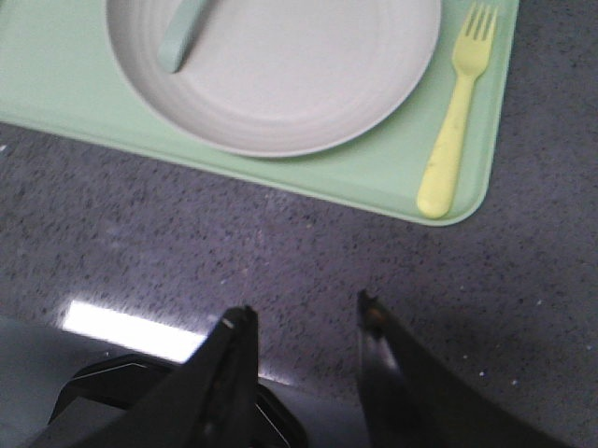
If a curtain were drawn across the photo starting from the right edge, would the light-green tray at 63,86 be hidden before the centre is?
no
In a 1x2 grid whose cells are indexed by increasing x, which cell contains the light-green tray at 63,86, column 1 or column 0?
column 0
